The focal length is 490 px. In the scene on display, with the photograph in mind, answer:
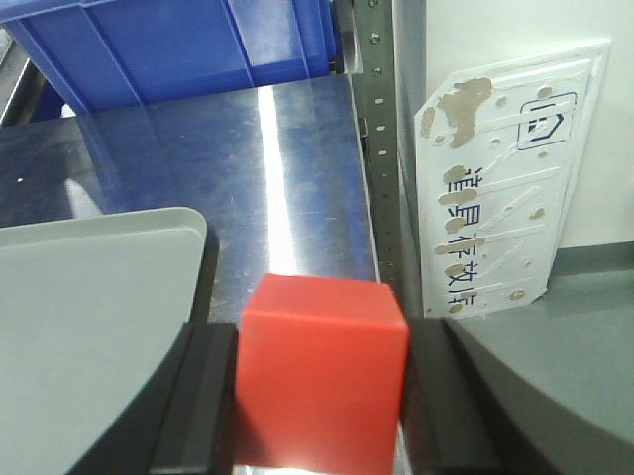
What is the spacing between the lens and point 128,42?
51.2 centimetres

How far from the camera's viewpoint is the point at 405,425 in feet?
0.323

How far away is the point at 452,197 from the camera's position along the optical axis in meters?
0.916

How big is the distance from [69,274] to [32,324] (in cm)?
4.5

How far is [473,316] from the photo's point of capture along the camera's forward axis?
1.180 metres

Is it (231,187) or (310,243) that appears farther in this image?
(231,187)

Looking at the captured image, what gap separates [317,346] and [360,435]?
2.0 centimetres

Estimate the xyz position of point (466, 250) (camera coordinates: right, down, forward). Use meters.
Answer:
(0.307, 0.061, 1.018)

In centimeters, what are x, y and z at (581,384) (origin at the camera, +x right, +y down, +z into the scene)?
(54.8, 33.8, 102.9)

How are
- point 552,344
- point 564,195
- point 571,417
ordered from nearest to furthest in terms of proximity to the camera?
point 571,417, point 564,195, point 552,344

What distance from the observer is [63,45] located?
51.1cm

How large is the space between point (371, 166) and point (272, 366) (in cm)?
74.8

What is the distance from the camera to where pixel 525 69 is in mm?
764

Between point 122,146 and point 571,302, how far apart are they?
3.468ft

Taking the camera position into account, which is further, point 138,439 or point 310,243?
point 310,243

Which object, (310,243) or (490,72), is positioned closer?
(310,243)

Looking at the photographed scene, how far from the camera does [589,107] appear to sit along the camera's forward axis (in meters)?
0.825

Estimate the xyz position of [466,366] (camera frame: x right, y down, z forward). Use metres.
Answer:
(0.028, 0.027, 0.093)

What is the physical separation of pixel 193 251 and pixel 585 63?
0.695 meters

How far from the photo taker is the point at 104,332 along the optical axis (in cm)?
34.9

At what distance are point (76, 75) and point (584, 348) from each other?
3.573ft

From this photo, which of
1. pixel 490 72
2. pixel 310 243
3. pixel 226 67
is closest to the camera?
pixel 310 243

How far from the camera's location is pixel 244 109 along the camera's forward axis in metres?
0.522
